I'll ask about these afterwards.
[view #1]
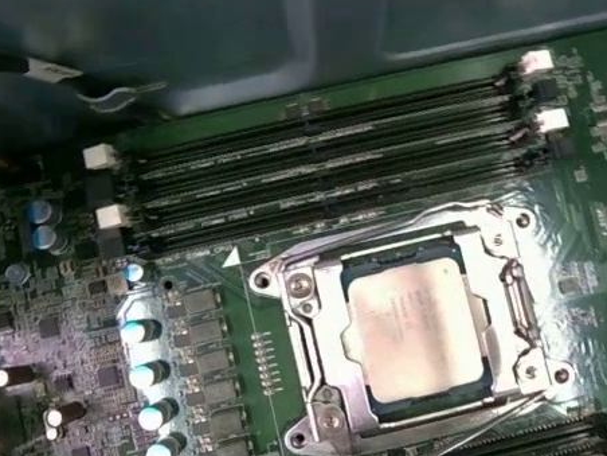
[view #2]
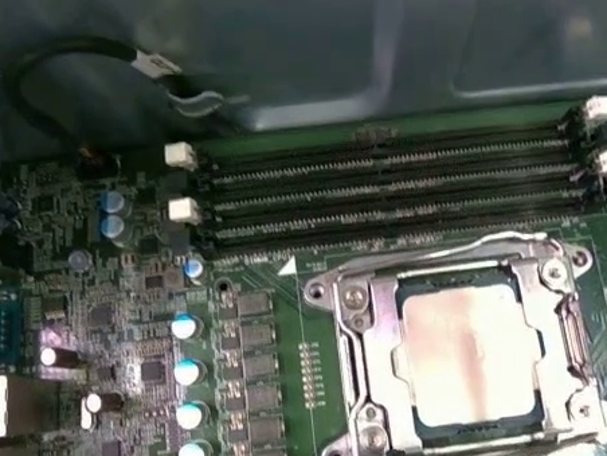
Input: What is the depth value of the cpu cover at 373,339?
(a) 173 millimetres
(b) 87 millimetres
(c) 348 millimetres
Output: a
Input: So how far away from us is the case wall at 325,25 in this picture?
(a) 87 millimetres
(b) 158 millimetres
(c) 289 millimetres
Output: b
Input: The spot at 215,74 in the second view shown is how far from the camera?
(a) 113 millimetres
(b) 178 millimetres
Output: b
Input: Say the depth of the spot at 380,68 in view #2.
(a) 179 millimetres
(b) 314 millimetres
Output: a
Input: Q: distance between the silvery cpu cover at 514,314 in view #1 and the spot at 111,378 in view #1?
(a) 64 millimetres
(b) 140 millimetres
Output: b
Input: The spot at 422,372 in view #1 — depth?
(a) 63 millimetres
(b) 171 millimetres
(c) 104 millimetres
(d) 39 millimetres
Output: b
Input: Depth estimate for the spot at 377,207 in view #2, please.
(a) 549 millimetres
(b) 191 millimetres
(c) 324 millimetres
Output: b
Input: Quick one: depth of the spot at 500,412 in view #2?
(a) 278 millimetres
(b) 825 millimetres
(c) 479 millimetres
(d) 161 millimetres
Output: d
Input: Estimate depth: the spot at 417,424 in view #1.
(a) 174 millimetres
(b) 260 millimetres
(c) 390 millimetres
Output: a
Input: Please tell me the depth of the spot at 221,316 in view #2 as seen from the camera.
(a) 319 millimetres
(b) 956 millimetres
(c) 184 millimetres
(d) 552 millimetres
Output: c
